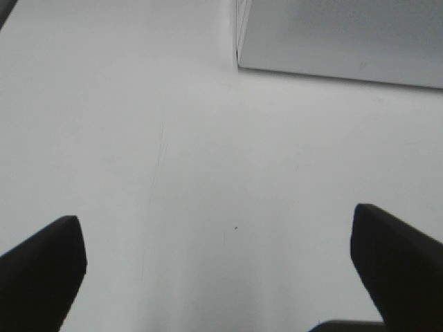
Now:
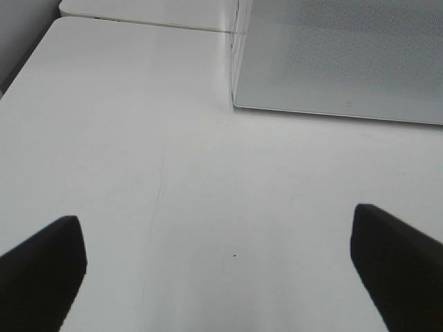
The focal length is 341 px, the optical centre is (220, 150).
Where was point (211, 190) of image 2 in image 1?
[212, 158]
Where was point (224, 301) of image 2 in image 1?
[223, 274]
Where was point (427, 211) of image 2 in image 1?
[439, 185]
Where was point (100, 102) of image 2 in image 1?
[92, 58]
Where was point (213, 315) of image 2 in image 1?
[212, 288]
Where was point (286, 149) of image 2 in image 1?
[293, 115]
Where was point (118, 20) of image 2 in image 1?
out of view
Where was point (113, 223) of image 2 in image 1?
[109, 192]
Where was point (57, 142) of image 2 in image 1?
[47, 102]
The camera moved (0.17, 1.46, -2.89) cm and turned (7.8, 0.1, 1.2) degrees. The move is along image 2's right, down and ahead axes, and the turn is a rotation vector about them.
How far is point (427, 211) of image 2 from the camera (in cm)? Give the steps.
Same point in image 1: (439, 185)
Lens distortion: small
Corrected for the turn = (439, 185) rotated by (-7.8, -0.1, -1.2) degrees = (444, 228)
Disparity in x = 444 - 427 = 17 px
Pixels from centre = 444 - 220 = 224 px
Depth = (focal length * move right - pixels from centre * move ahead) / disparity = (341 * 0.17 - 224 * (-2.89)) / 17 = (57.97 - (-647.36)) / 17 = 705.33 / 17 = 41.5 cm
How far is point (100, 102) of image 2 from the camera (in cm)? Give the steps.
Same point in image 1: (92, 58)
Lens distortion: small
Corrected for the turn = (92, 58) rotated by (-7.8, -0.1, -1.2) degrees = (93, 109)
Disparity in x = 93 - 100 = -7 px, too small to triangulate
Estimated depth: about 52.5 cm
